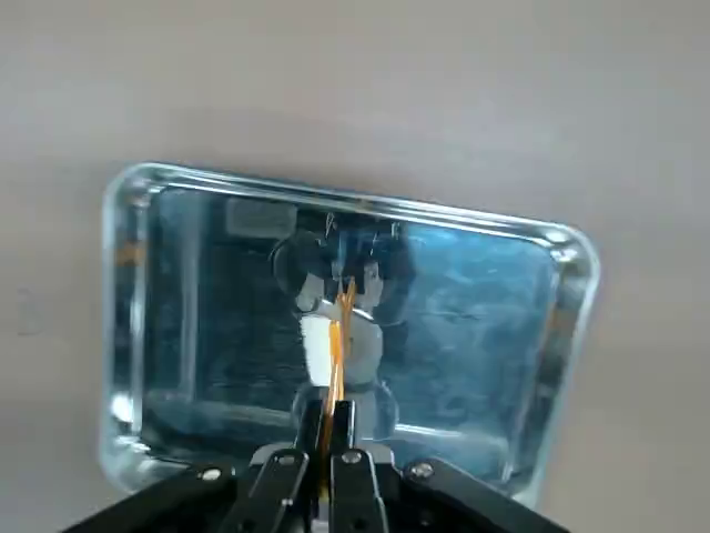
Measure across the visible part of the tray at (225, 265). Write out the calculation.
Real size ≈ 28.4 cm
Edge pixels: (104, 325), (579, 342)
Size in pixels = sqrt((579 - 104)^2 + (342 - 325)^2) = 475 px
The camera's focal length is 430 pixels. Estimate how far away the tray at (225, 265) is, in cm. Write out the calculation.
Depth = focal length * real size / size in pixels = 430 * 28.4 / 475 = 25.7 cm
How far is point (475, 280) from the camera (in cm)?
25.1
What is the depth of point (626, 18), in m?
0.222
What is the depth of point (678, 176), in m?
0.237
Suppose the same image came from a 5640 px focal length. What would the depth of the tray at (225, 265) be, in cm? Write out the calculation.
Depth = focal length * real size / size in pixels = 5640 * 28.4 / 475 = 337.2 cm
